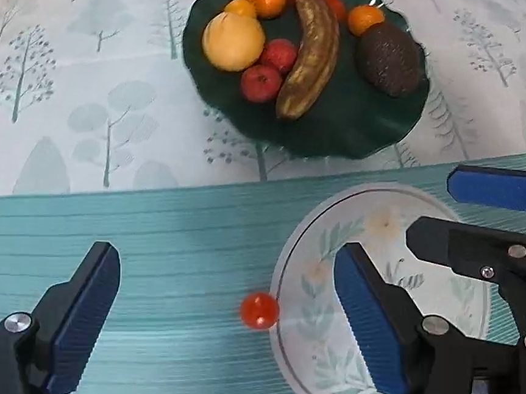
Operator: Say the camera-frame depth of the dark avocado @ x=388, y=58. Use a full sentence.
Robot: The camera is separated from the dark avocado @ x=388, y=58 by 29.9 centimeters.
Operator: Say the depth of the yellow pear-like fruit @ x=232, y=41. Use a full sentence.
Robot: The camera is separated from the yellow pear-like fruit @ x=232, y=41 by 30.6 centimeters.
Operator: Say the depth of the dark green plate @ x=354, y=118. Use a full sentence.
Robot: The camera is separated from the dark green plate @ x=354, y=118 by 32.2 centimeters.
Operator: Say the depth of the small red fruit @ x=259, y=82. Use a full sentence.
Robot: The camera is separated from the small red fruit @ x=259, y=82 by 30.9 centimeters.
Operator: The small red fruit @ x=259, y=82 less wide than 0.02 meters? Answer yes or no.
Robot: No
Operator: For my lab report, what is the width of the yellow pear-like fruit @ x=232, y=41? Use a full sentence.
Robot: From the image, the width of the yellow pear-like fruit @ x=232, y=41 is estimated at 5.4 centimeters.
